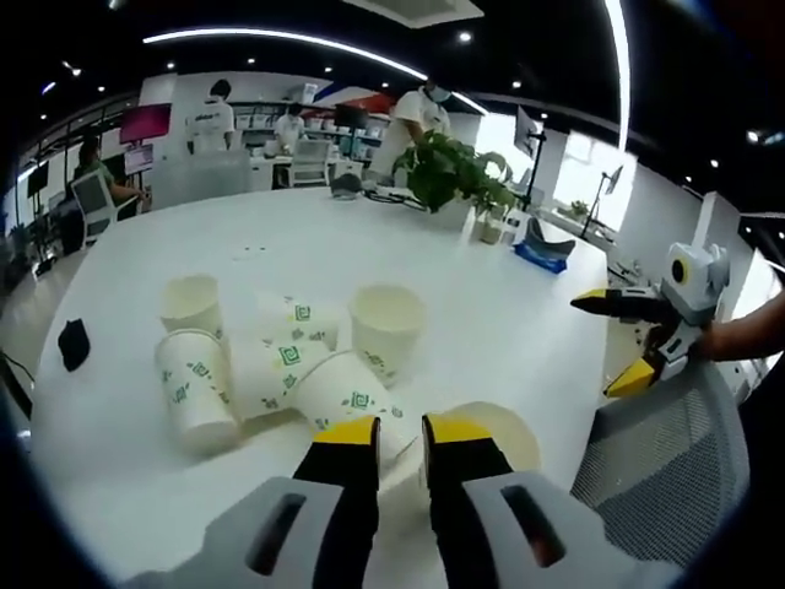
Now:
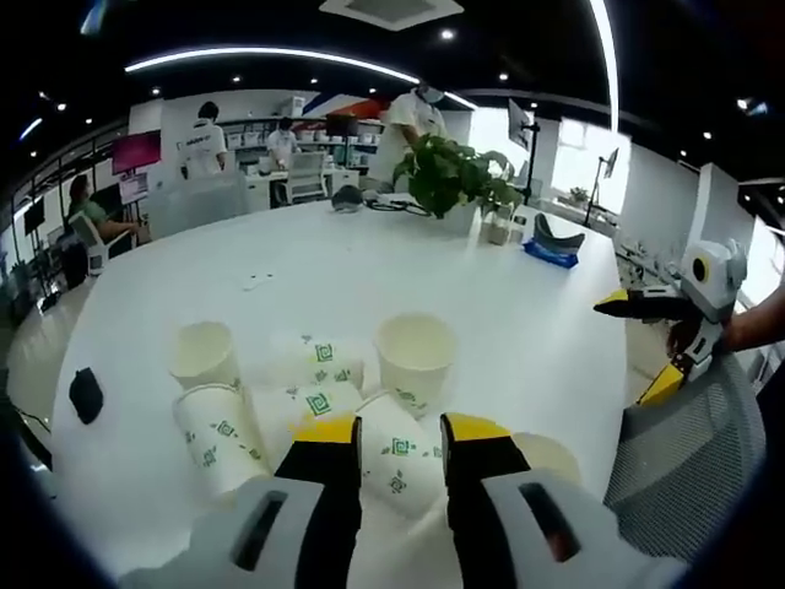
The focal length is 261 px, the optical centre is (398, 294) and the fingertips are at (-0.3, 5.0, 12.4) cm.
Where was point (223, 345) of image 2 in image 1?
[210, 295]
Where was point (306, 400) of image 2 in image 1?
[278, 350]
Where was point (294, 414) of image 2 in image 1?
[267, 361]
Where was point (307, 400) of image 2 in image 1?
[279, 350]
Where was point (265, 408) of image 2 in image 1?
[240, 355]
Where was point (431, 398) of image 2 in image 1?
[400, 366]
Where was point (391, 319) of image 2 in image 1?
[368, 287]
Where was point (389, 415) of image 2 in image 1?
[353, 372]
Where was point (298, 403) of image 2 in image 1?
[271, 352]
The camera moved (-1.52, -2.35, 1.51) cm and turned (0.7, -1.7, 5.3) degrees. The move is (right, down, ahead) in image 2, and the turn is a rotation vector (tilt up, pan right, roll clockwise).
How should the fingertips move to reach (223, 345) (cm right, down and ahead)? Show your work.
In image 1: (210, 295)
Lens distortion: too large to triangulate
Depth by eye ≈ 17.8 cm
Right of the camera ≈ -14.5 cm
Down from the camera ≈ 4.2 cm
From the fingertips = (right, down, depth) − fingertips = (-14.5, 4.2, 17.8) − (-0.3, 5.0, 12.4) = (-14.2, -0.8, 5.4) cm
Would closing now pinch that exact spot? no
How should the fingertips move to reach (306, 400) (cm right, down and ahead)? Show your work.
In image 1: (278, 350)
Lens distortion: too large to triangulate
Depth by eye ≈ 16.9 cm
Right of the camera ≈ -6.7 cm
Down from the camera ≈ 7.7 cm
From the fingertips = (right, down, depth) − fingertips = (-6.7, 7.7, 16.9) − (-0.3, 5.0, 12.4) = (-6.4, 2.7, 4.5) cm
Would closing now pinch that exact spot? no
